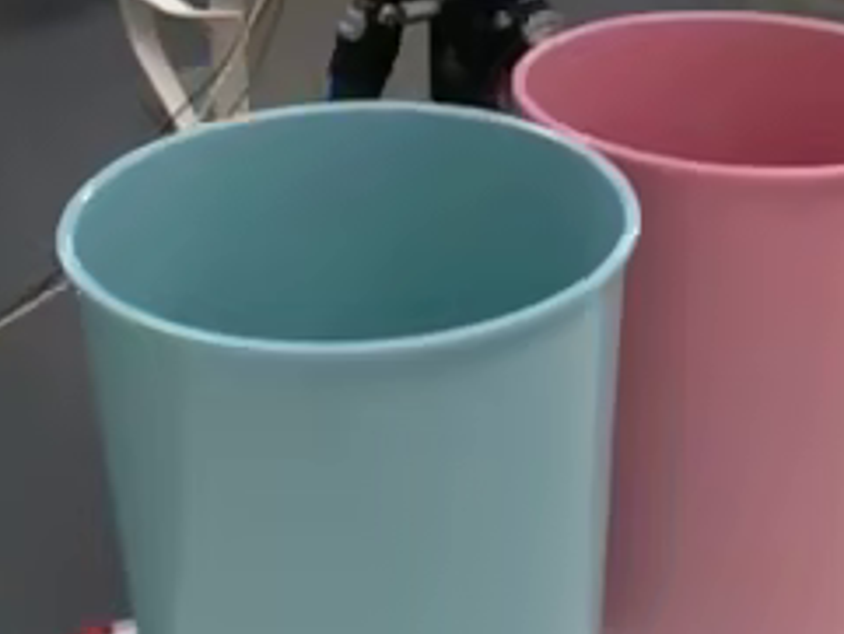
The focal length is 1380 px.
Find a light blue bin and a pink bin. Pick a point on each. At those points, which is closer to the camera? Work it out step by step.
Light blue bin: at (355, 439), depth ≈ 33.6 cm
Pink bin: at (775, 317), depth ≈ 44.4 cm
Comparison: 33.6 < 44.4
Answer: light blue bin
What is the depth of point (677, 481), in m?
0.48
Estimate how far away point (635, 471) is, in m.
0.48
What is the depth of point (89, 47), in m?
3.98
